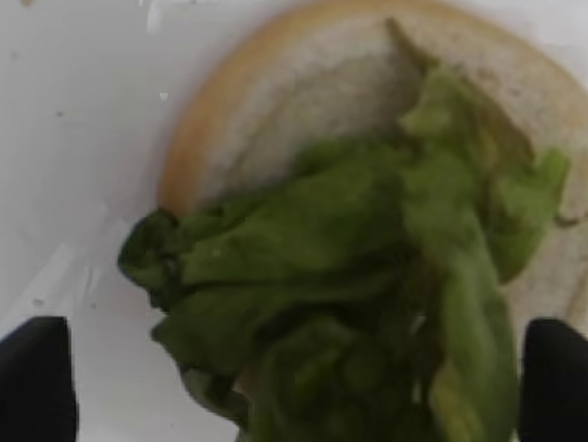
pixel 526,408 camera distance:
0.119 m.
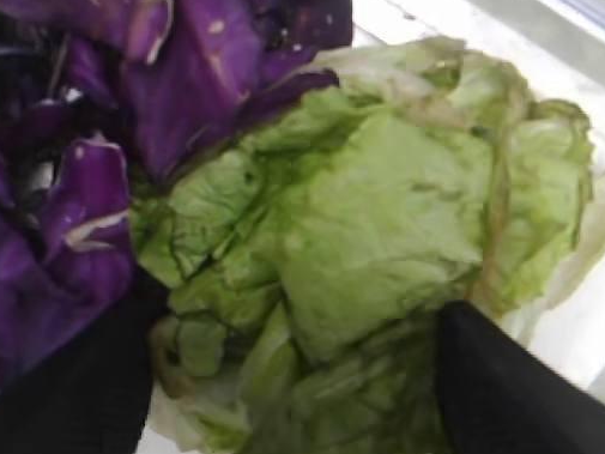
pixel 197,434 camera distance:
0.136 m.
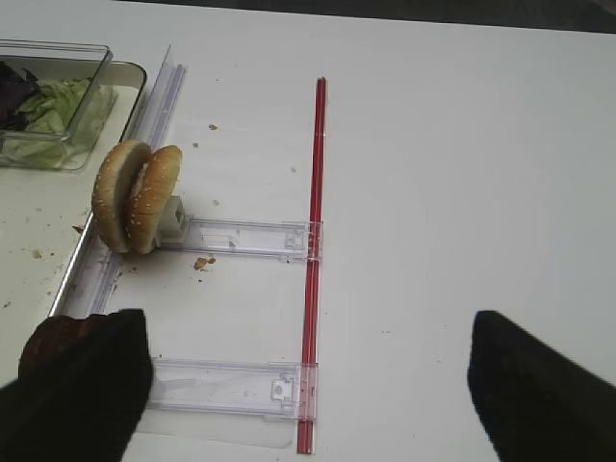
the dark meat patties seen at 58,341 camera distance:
0.286 m.
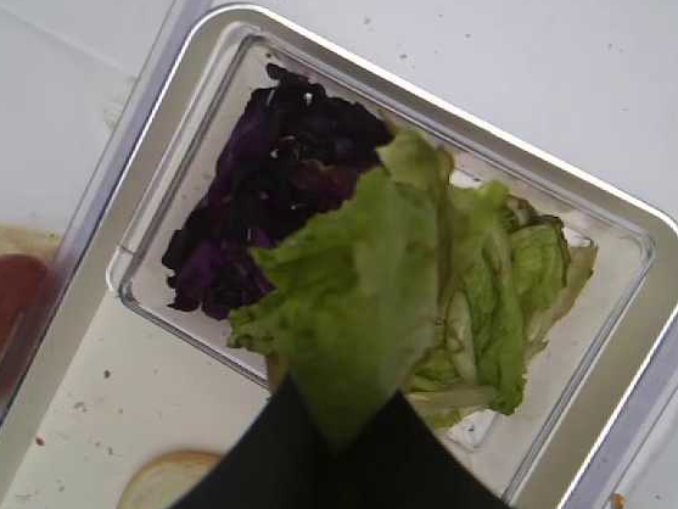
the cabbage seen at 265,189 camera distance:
0.277 m.
